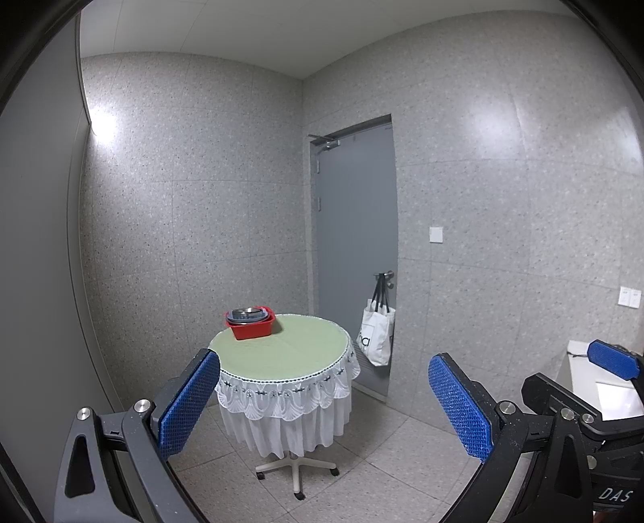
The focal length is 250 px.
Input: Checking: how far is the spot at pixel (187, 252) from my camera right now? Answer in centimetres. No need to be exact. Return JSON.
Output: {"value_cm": 158}
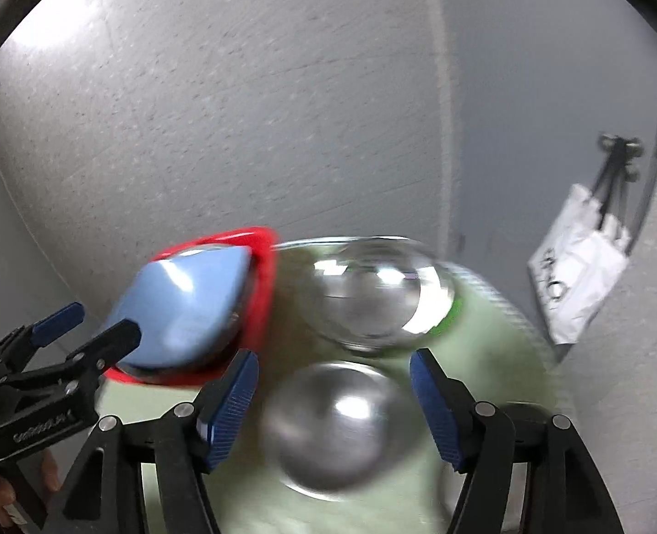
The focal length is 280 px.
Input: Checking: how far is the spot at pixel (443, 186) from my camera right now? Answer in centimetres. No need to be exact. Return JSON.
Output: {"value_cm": 126}
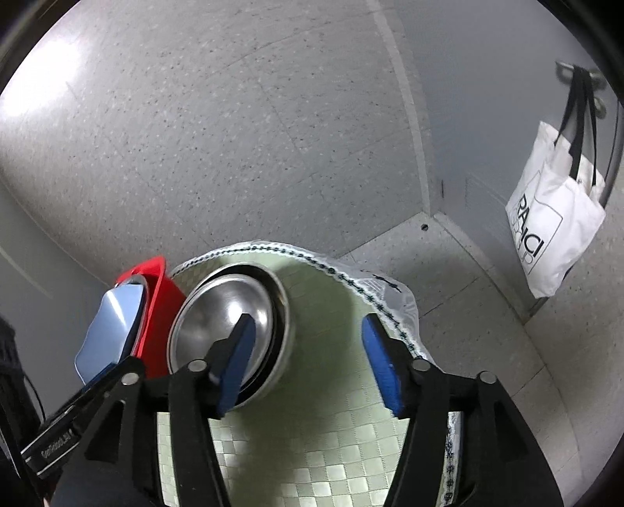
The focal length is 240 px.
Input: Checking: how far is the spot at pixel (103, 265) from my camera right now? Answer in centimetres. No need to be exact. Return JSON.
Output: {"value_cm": 96}
